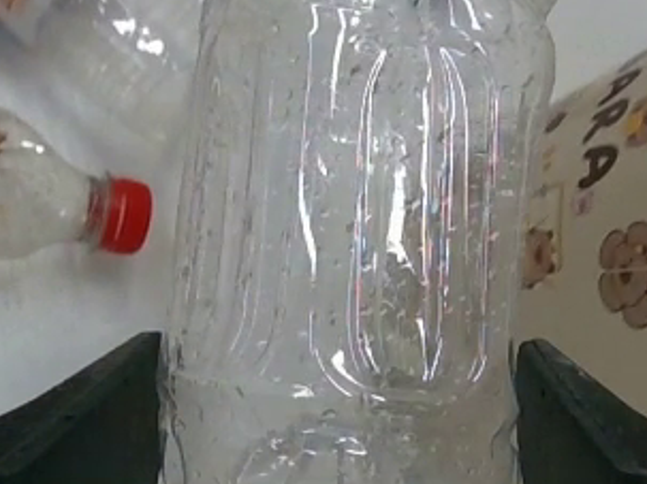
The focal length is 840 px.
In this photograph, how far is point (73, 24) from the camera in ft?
1.12

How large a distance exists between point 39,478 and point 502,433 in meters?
0.08

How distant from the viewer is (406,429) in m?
0.14

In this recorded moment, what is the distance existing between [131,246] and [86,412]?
0.23 m

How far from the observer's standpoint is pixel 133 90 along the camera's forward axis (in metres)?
0.38

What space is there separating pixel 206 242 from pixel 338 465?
1.74 inches

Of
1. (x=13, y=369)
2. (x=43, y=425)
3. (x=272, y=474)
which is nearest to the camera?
(x=43, y=425)

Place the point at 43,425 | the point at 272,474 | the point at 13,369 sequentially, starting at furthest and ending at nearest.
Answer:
1. the point at 13,369
2. the point at 272,474
3. the point at 43,425

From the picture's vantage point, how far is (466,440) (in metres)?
0.14

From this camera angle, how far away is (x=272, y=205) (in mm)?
143

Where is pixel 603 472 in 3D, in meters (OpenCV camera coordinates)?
(0.031, 0.025, 0.090)

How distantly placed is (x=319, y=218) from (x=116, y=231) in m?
0.20

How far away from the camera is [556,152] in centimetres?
31.3

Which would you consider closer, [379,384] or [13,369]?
[379,384]

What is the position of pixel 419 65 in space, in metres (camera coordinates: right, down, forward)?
(0.017, -0.031, 0.146)

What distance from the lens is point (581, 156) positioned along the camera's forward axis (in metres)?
0.29

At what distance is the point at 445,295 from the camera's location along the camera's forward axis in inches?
5.67

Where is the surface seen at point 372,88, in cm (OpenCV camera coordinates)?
(0.9, -2.6, 14.4)

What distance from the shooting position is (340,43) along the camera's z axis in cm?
14.5

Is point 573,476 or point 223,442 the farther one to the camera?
point 223,442

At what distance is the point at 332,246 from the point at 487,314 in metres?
0.03

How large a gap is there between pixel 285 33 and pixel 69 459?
80 millimetres

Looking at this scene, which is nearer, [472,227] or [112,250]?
[472,227]
